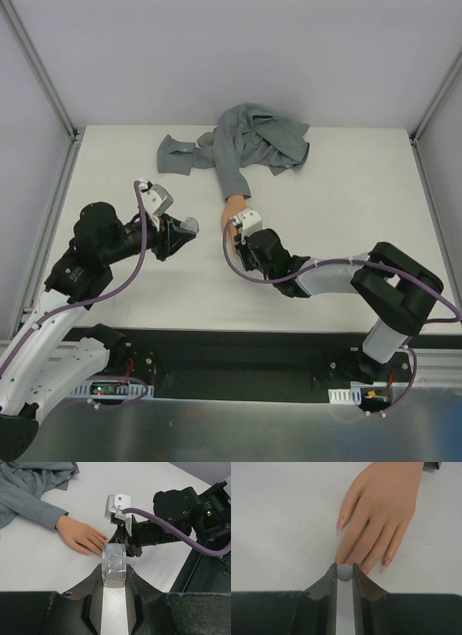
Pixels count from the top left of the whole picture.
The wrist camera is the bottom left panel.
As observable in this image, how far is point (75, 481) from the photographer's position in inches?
21.39

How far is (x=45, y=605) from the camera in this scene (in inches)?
1.25

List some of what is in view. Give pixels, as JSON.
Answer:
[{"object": "small clear glass bottle", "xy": [114, 564]}]

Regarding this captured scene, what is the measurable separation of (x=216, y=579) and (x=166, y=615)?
49.2 cm

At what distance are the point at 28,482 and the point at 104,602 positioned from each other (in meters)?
0.45

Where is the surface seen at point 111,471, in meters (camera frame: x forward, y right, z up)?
(0.591, -0.021, 0.332)

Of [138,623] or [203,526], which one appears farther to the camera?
[203,526]

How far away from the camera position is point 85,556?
0.42 metres

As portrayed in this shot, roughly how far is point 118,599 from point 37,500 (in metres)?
0.36

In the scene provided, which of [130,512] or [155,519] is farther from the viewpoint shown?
[130,512]

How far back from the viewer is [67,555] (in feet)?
1.35

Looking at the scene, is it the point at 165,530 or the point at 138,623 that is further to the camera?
the point at 165,530

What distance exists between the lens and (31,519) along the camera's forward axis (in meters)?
0.42

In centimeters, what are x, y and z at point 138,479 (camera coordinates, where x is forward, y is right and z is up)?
(58.9, 9.2, 29.7)

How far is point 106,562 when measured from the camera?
0.12 metres

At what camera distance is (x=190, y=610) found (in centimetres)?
3.1

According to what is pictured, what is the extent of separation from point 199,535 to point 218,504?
0.06 meters

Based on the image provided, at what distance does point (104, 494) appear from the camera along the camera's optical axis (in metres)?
0.53
